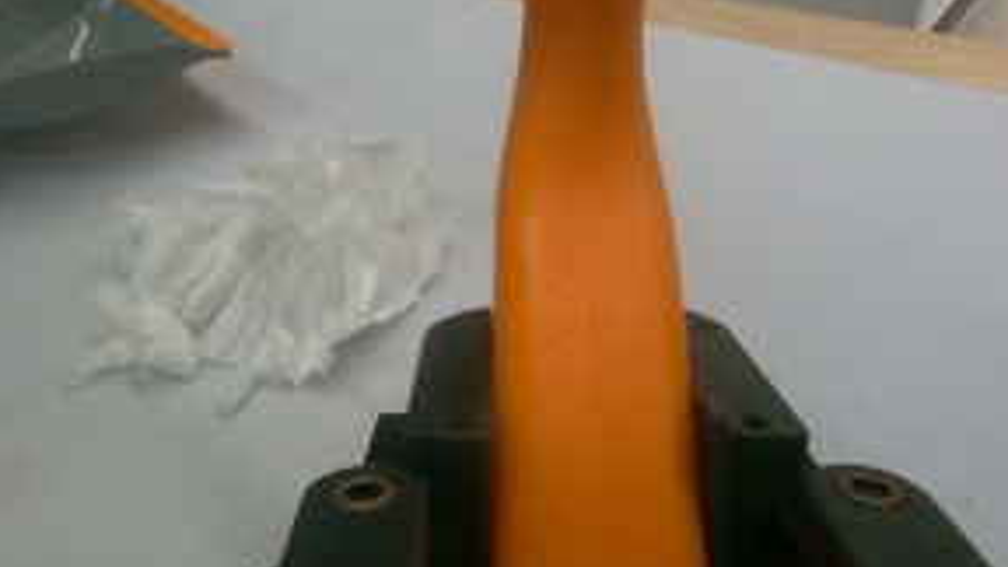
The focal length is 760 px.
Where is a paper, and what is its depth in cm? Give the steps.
Position in the image: (285, 257)
Opposite edges: (120, 327), (438, 221)
Span in the image = sqrt((438 - 120)^2 + (327 - 221)^2) = 335 px
Real span: about 12.7 cm
Depth = focal length * real span / span in the image = 760 * 12.7 / 335 = 28.8 cm
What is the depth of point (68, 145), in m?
0.416
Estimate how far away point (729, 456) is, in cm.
7.5
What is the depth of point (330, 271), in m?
0.269
